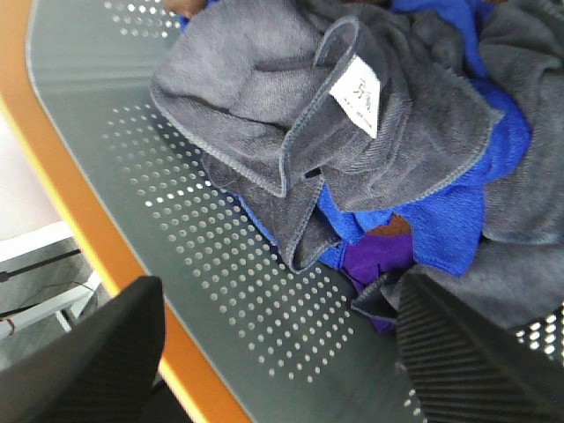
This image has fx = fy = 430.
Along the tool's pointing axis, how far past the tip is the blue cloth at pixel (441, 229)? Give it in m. 0.14
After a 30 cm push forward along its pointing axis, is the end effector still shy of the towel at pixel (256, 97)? no
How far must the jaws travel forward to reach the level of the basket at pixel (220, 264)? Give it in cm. 18
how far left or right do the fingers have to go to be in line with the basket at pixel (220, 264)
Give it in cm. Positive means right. -4
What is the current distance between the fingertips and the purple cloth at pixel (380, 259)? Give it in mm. 239
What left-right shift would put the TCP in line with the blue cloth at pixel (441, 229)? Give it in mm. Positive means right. 103
